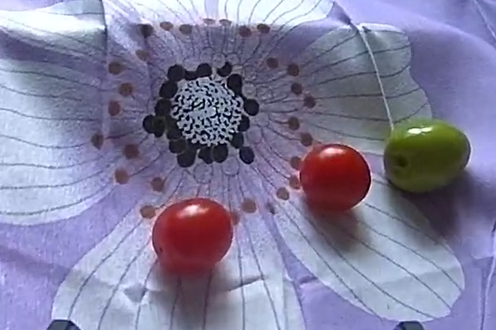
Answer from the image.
Width across the red cherry tomato located at column 192, row 230, please. (in cm) Number only.
=> 3
What's the depth to the red cherry tomato located at column 192, row 230 (cm)? Number only.
=> 16
Depth of the green fruit from the viewer (cm)? Number only.
=> 21
